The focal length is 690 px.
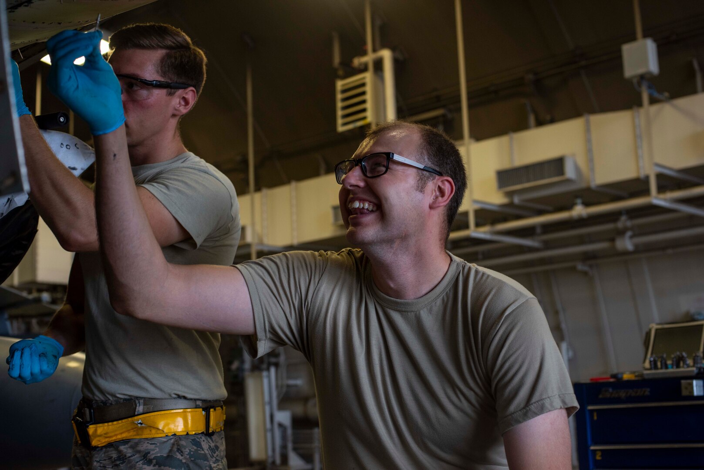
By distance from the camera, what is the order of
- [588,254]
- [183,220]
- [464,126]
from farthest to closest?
1. [588,254]
2. [464,126]
3. [183,220]

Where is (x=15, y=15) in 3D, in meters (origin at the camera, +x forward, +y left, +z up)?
(1.24, 0.60, 0.40)

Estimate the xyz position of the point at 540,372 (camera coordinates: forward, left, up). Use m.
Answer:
(1.37, -0.38, -0.27)

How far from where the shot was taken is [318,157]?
8.05 metres

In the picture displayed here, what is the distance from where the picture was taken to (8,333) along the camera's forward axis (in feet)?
10.6

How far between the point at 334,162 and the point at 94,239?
21.9 ft

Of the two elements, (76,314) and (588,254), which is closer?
(76,314)

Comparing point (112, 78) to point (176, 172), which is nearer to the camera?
point (112, 78)

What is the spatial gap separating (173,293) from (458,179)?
796 millimetres

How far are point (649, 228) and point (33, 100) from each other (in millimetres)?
6080

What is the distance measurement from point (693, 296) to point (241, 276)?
6.00 meters

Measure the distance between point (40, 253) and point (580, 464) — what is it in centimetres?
581

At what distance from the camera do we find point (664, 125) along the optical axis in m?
5.32

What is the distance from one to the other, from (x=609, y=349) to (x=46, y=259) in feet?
19.7

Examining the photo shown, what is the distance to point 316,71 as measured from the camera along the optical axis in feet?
24.5

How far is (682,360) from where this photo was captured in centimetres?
389

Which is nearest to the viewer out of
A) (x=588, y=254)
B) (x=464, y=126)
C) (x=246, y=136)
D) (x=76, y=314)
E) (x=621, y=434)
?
(x=76, y=314)

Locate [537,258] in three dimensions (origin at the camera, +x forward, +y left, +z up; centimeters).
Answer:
(729, -196, -25)

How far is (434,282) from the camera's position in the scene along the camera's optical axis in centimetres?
161

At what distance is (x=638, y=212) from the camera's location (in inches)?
259

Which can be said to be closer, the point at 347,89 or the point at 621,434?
the point at 621,434

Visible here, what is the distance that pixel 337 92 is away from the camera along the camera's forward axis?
21.6 feet

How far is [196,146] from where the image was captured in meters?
8.80
